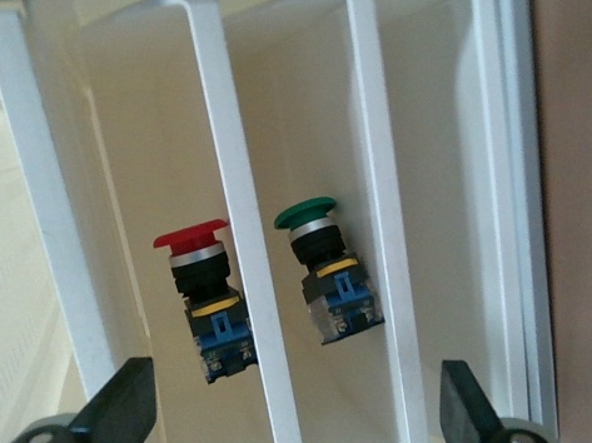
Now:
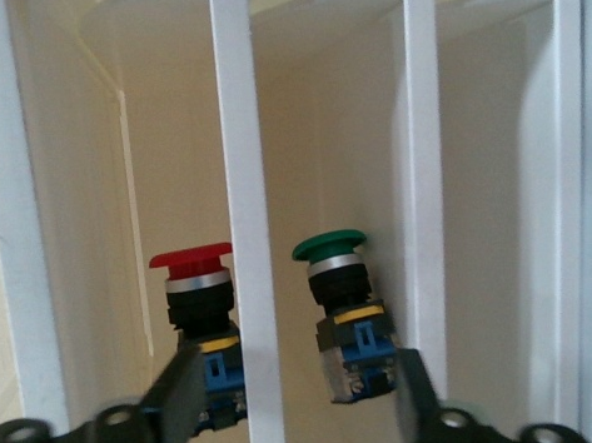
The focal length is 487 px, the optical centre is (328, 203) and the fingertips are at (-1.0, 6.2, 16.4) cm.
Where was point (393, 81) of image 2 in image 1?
[345, 68]
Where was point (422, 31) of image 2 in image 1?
[366, 28]
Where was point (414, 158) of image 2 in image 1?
[370, 132]
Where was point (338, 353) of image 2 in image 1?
[323, 301]
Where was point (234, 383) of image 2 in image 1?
[239, 335]
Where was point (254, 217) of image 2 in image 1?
[245, 195]
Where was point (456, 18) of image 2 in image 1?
[394, 6]
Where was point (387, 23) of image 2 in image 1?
[335, 18]
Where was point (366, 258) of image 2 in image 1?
[337, 220]
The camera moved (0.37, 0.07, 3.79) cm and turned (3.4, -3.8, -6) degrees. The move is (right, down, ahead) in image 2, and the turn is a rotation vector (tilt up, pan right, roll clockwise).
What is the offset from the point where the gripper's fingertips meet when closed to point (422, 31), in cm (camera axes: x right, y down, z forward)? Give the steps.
Match in image 1: (366, 28)
Lens distortion: small
Corrected for the turn = (366, 28) rotated by (-3.4, 3.8, 6) degrees = (414, 65)
Shift in y = 65 − 31 = 34 px
Pixels from centre = 65 − 203 = -138 px
Depth = (focal length × move down − pixels from centre × move ahead) / shift = (487 × 0.07 − (-138) × 3.79) / 34 = (34.09 − (-523.02)) / 34 = 557.11 / 34 = 16.4 cm
Right of the camera = (x − centre x) × depth / focal length = (422 − 328) × 16.4 / 487 = 3.2 cm
Down from the camera = (y − centre y) × depth / focal length = (31 − 203) × 16.4 / 487 = -5.8 cm
Offset = (right, down, depth) − fingertips = (3.2, -5.8, 16.4) − (-1.0, 6.2, 16.4) = (4.2, -12.0, 0.0) cm
Between the fingers? no
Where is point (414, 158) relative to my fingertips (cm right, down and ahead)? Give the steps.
Match in image 1: (370, 132)
Lens distortion: small
Corrected for the turn = (370, 132) rotated by (-3.4, 3.8, 6) degrees = (408, 167)
Shift in y = 167 − 158 = 9 px, too small to triangulate
Estimated depth ≈ 17.8 cm
Right of the camera = (x − centre x) × depth / focal length = (414 − 328) × 17.8 / 487 = 3.1 cm
Down from the camera = (y − centre y) × depth / focal length = (158 − 203) × 17.8 / 487 = -1.6 cm
Offset = (right, down, depth) − fingertips = (3.1, -1.6, 17.8) − (-1.0, 6.2, 16.4) = (4.1, -7.8, 1.4) cm
Between the fingers? no
